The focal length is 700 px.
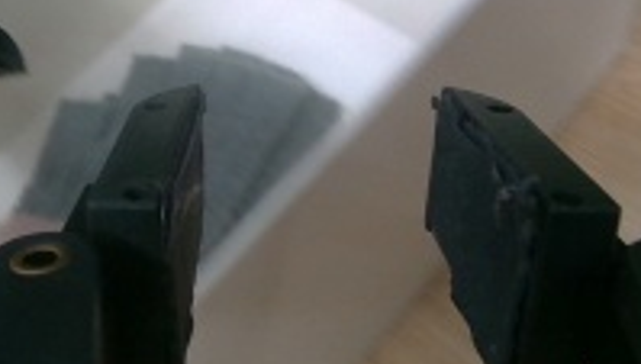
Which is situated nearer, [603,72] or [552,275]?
[552,275]

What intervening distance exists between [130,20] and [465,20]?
240 millimetres

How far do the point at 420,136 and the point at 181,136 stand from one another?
0.108 meters

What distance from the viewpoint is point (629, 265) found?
73mm

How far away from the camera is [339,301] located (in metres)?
0.215

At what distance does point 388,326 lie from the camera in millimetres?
276

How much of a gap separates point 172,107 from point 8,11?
245 mm

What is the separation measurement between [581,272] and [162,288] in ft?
0.144

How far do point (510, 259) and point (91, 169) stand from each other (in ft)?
0.914

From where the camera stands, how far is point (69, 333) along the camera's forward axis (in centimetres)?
5.9

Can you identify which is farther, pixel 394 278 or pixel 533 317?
pixel 394 278

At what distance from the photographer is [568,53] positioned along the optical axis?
0.248 metres

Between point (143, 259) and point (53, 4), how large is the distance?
0.282 meters

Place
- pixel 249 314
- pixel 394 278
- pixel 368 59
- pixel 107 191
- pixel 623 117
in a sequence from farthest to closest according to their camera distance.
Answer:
pixel 368 59
pixel 623 117
pixel 394 278
pixel 249 314
pixel 107 191

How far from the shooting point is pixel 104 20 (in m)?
0.346

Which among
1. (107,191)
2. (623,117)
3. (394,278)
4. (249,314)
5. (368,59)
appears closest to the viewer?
(107,191)

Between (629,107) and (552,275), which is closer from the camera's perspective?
(552,275)

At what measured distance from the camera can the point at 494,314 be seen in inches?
3.34

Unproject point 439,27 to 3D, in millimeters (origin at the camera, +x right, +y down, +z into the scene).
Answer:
(27, -36, 164)

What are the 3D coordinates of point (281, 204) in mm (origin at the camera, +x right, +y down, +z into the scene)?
(-9, 5, 152)

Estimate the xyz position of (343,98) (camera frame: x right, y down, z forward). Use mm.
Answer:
(10, -39, 325)

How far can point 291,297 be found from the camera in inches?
7.29

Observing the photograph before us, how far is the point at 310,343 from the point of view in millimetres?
219
